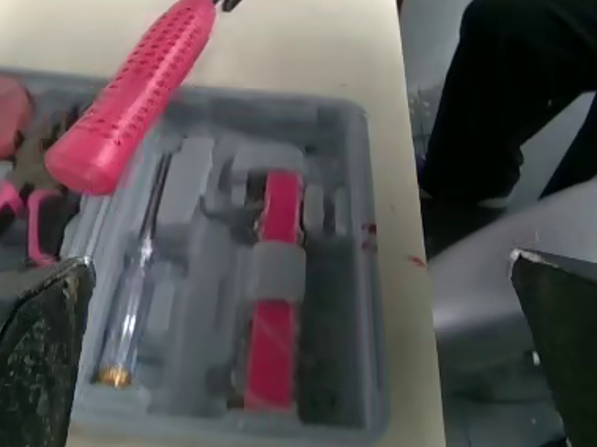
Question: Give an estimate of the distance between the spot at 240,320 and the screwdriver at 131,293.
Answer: Roughly 4.4 centimeters.

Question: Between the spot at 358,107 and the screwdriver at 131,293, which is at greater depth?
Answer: The spot at 358,107.

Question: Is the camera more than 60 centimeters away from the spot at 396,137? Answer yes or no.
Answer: No.

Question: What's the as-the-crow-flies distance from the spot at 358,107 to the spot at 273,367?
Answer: Roughly 15.8 centimeters.

